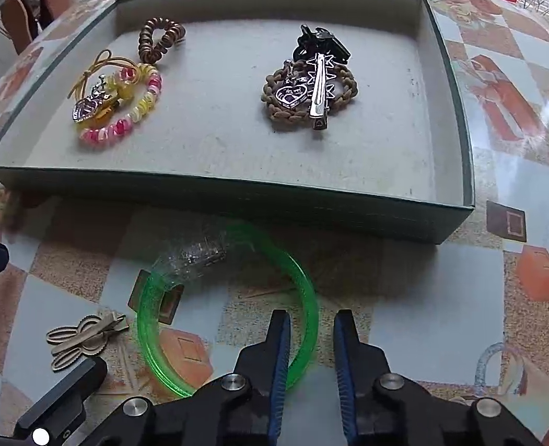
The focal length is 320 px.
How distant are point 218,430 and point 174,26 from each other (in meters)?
0.277

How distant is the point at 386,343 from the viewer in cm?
11.8

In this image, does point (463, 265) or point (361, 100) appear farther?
point (361, 100)

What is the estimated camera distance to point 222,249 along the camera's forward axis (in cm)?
14.3

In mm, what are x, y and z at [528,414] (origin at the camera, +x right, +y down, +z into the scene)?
(111, 85, 89)

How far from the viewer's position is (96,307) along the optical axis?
13.7cm

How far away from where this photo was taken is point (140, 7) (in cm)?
24.2

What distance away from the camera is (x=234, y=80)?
19.3 cm

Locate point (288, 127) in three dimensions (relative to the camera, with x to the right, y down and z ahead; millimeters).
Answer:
(7, -52, 169)

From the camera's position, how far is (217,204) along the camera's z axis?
0.450 feet

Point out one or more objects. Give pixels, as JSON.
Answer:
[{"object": "green bangle", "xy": [149, 302]}]

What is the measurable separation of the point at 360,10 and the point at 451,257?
20.8 cm

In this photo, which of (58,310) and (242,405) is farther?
(58,310)

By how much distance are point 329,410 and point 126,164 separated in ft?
0.536

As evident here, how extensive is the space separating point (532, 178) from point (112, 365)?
24.5cm

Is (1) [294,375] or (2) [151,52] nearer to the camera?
(1) [294,375]

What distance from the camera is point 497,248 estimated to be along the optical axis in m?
0.128

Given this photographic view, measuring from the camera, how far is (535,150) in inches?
5.96
